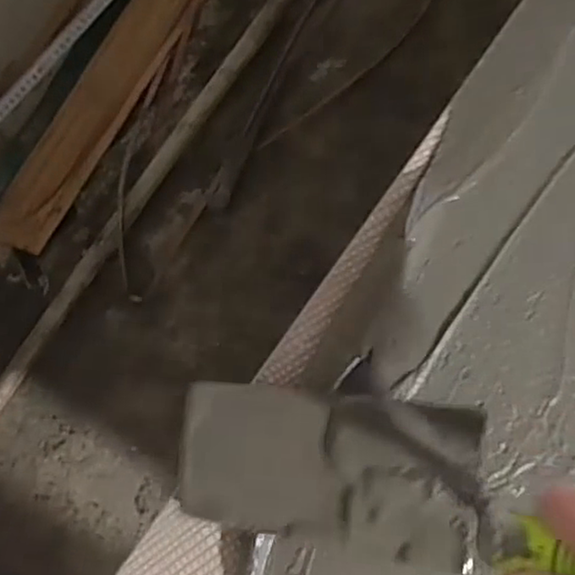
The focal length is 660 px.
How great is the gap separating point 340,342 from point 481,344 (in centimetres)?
9.2

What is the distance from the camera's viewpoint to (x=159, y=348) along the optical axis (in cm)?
81.3

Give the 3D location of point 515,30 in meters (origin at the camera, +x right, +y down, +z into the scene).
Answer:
(0.151, -0.171, 0.439)

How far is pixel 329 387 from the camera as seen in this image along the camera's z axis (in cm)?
42.6

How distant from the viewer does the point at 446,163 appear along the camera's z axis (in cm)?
43.2

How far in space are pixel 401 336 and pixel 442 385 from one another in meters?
0.04

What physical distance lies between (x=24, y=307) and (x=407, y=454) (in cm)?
58.3

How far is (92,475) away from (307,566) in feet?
1.53

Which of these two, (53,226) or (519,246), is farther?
(53,226)

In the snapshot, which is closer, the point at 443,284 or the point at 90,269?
the point at 443,284

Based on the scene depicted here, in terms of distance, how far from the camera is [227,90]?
31.41 inches

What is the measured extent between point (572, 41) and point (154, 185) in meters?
0.50

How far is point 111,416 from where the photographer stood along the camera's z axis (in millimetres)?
808

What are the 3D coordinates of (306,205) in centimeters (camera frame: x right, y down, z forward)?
(2.3, -10.8, 85.5)

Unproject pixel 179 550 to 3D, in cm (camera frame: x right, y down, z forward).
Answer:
(-7.1, 17.0, 42.9)

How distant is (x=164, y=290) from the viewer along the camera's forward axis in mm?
814

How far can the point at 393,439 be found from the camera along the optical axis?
0.40 meters

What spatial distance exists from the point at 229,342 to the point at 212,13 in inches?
16.44

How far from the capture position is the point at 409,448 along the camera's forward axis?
0.40m

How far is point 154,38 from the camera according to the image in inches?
31.23

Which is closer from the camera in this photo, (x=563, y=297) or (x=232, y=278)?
(x=563, y=297)
